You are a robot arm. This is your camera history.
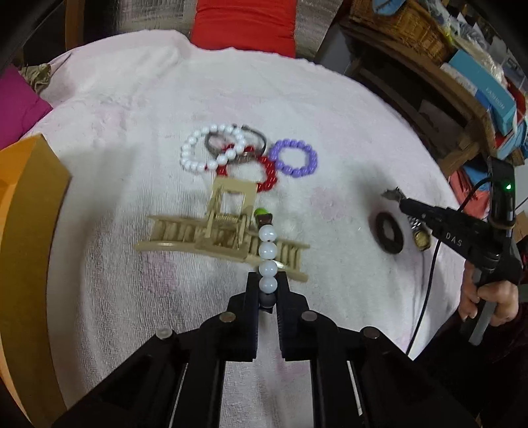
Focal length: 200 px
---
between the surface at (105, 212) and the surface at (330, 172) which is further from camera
In this photo, of the surface at (105, 212) and the surface at (330, 172), the more distant one is the surface at (330, 172).
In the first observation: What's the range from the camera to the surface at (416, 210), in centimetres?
The estimated depth of the surface at (416, 210) from the camera is 19 centimeters.
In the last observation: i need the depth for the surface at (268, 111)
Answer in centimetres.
The distance between the camera and the surface at (268, 111) comes out to 24 centimeters.
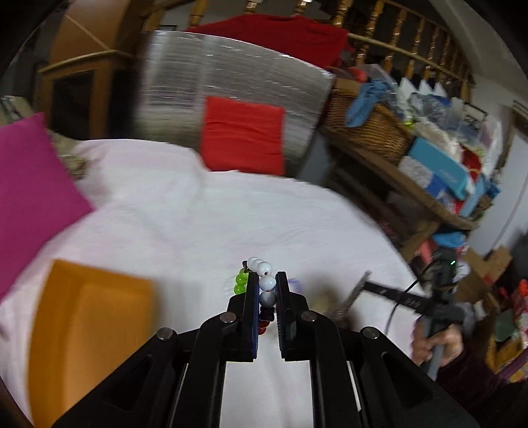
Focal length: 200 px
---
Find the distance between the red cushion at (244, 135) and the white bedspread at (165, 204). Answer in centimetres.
The distance from the red cushion at (244, 135) to the white bedspread at (165, 204) is 54 centimeters.
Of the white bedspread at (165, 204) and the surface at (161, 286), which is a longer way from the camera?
Between the surface at (161, 286) and the white bedspread at (165, 204), the one that lies farther from the camera is the white bedspread at (165, 204).
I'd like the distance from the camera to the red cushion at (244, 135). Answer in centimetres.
The red cushion at (244, 135) lies at roughly 85 centimeters from the camera.
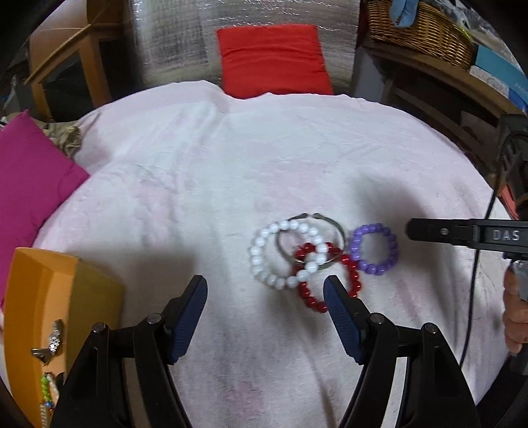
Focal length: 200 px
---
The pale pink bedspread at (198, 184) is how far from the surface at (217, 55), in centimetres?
Between the surface at (217, 55) and the pale pink bedspread at (198, 184), the distance is 77 centimeters.
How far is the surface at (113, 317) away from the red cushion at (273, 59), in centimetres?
The distance of the surface at (113, 317) from the red cushion at (273, 59) is about 80 centimeters.
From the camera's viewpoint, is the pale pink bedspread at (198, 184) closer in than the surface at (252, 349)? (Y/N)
N.
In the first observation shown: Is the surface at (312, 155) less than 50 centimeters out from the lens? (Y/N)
Y.
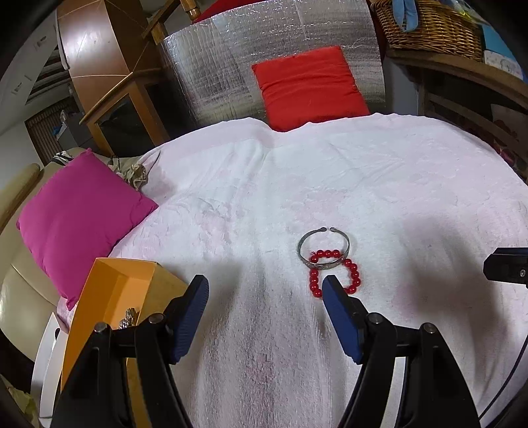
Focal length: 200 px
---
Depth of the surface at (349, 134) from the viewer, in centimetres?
The z-distance from the camera to the surface at (349, 134) is 44 centimeters.
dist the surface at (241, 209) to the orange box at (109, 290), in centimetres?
The 3D distance between the surface at (241, 209) and the orange box at (109, 290) comes to 29 centimeters.
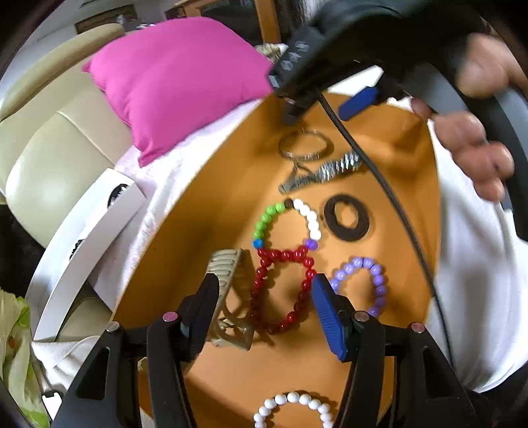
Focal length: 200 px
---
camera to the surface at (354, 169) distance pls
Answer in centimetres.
Seen from the camera, the surface at (354, 169) lies at a depth of 19 centimeters.
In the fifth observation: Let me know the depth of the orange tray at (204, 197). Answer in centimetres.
Measured from the camera, the orange tray at (204, 197) is 19 centimeters away.
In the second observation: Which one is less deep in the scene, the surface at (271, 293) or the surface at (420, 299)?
Comparing the surface at (271, 293) and the surface at (420, 299), the smaller distance from the camera belongs to the surface at (271, 293).
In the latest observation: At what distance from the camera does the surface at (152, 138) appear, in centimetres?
The estimated depth of the surface at (152, 138) from the camera is 29 centimeters.
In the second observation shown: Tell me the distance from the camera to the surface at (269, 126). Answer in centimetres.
The surface at (269, 126) sits 90 centimeters from the camera.
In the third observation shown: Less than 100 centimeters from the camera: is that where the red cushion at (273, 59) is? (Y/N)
Y.
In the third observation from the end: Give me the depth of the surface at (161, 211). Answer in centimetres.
The surface at (161, 211) appears at a camera distance of 21 centimeters.
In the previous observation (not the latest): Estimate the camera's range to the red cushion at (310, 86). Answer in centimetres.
The image puts the red cushion at (310, 86) at a depth of 63 centimeters.
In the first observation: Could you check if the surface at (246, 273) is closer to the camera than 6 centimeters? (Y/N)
N.
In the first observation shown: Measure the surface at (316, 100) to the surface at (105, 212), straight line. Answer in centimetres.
The actual distance between the surface at (316, 100) and the surface at (105, 212) is close to 36 centimeters.
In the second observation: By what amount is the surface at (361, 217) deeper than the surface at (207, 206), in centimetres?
From the viewpoint, the surface at (361, 217) is farther than the surface at (207, 206) by approximately 24 centimeters.
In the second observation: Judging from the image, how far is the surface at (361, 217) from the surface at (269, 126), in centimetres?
The straight-line distance between the surface at (361, 217) and the surface at (269, 126) is 60 centimeters.
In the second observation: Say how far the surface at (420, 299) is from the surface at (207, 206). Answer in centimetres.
Straight-line distance, the surface at (420, 299) to the surface at (207, 206): 51 centimeters.
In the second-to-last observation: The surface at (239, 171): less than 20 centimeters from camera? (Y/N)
N.
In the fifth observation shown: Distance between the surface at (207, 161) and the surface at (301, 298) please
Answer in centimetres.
In the real scene, the surface at (207, 161) and the surface at (301, 298) are separated by 14 centimeters, point to point.
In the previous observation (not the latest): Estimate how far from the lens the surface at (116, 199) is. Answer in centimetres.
In camera coordinates, the surface at (116, 199) has a depth of 43 centimeters.
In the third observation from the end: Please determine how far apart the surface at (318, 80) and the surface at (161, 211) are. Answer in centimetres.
The distance separating the surface at (318, 80) and the surface at (161, 211) is roughly 70 centimeters.
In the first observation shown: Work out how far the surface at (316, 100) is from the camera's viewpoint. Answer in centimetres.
The surface at (316, 100) is at a depth of 30 centimeters.
